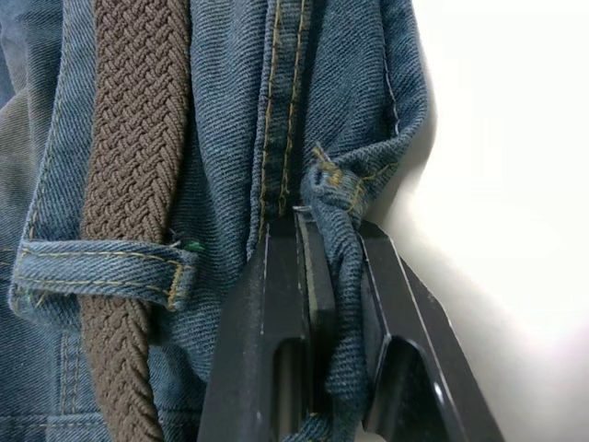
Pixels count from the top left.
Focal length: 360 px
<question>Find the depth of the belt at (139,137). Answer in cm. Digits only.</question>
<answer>9.3</answer>
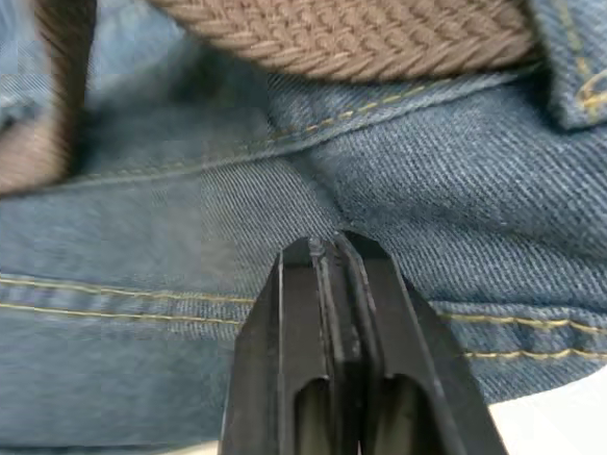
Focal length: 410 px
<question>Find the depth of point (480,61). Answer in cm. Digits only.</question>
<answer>7.3</answer>
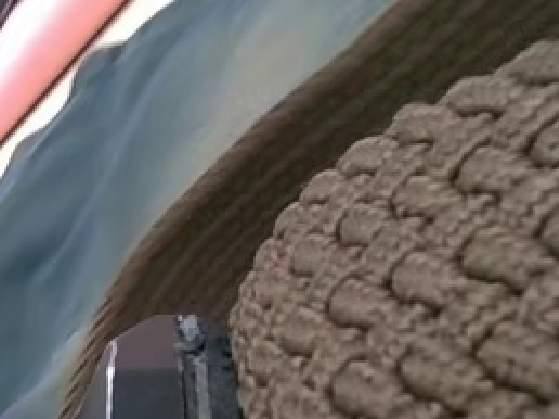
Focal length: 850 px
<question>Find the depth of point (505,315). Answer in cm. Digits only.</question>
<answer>5.7</answer>
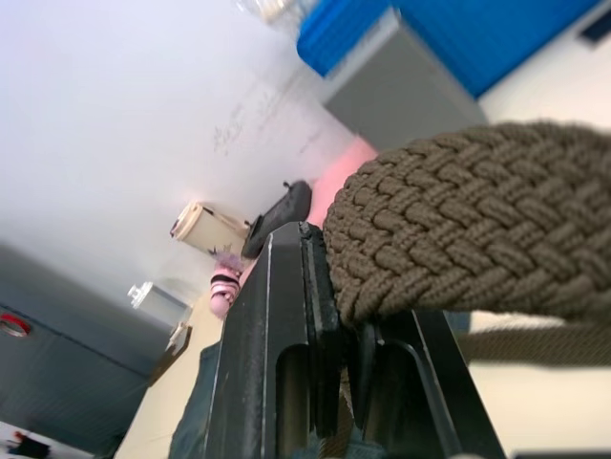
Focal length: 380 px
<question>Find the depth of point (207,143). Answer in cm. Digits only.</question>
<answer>73.0</answer>
